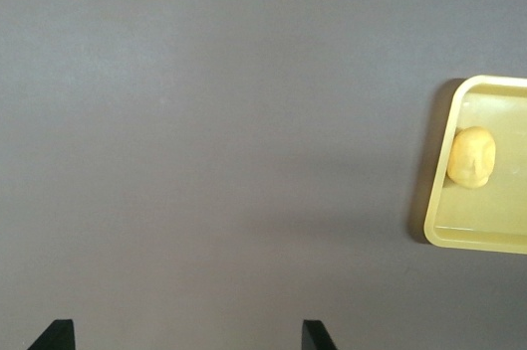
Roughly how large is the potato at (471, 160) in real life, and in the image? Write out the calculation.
Actual span ≈ 9.1 cm
Endpoints: (466, 187), (478, 126)
Span in the image = sqrt((478 - 466)^2 + (187 - 126)^2) = 62 px
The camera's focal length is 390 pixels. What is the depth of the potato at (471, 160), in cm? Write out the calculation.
Distance from the camera = focal length * actual span / span in the image = 390 * 9.1 / 62 = 57.2 cm
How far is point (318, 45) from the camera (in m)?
0.566
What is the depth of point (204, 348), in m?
0.691
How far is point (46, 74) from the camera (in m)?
0.592
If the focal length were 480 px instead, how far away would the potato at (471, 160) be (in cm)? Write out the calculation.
Distance from the camera = focal length * actual span / span in the image = 480 * 9.1 / 62 = 70.5 cm
